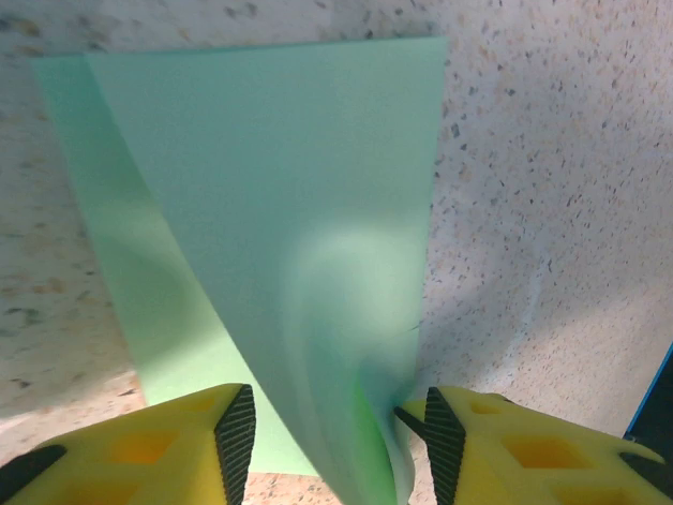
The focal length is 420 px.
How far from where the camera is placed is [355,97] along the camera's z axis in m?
0.105

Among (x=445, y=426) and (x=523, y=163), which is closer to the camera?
(x=445, y=426)

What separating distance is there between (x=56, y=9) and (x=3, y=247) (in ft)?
0.136

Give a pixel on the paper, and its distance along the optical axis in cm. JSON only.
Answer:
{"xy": [292, 197], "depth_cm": 10.6}

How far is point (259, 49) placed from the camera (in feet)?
0.284

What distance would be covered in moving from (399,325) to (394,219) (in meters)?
0.044

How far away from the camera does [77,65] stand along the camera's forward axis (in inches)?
2.75

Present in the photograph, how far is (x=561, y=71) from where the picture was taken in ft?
0.499

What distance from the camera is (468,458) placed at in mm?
68

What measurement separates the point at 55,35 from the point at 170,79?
1.9cm

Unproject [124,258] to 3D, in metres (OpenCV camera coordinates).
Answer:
(-0.044, 0.001, 0.087)

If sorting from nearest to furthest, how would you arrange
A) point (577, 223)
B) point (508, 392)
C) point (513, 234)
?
point (513, 234) → point (577, 223) → point (508, 392)

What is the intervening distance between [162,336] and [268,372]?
37 millimetres

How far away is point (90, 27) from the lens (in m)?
0.069

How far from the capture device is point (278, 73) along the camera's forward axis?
0.091 m

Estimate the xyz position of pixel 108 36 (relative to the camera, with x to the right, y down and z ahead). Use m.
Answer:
(-0.039, -0.037, 0.071)

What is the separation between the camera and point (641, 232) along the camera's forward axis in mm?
273
